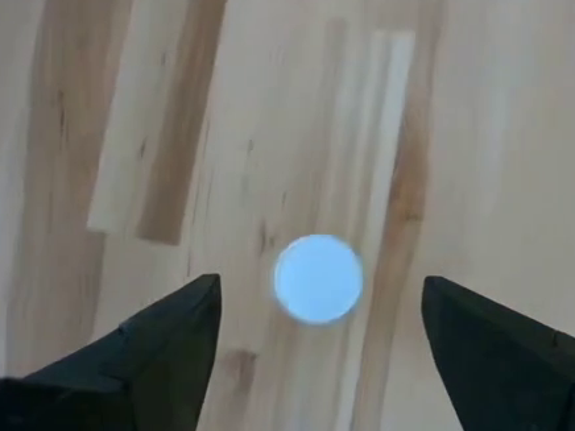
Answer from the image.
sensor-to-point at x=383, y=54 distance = 191 millimeters.
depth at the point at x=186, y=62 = 195 millimeters.
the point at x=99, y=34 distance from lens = 199 millimeters.
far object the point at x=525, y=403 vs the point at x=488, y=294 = The point at x=488, y=294.
